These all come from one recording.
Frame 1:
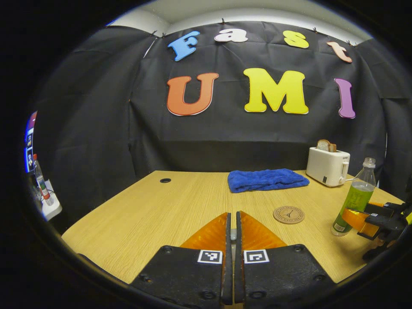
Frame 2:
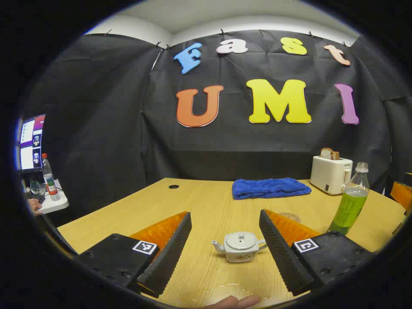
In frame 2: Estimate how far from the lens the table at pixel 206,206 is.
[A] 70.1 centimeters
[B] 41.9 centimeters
B
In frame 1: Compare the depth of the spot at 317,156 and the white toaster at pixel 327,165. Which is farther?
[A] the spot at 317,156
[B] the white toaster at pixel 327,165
A
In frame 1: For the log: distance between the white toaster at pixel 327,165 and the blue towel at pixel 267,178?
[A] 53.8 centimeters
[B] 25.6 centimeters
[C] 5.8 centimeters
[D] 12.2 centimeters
B
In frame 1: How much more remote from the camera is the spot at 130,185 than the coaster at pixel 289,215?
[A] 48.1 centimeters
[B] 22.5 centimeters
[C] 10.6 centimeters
A
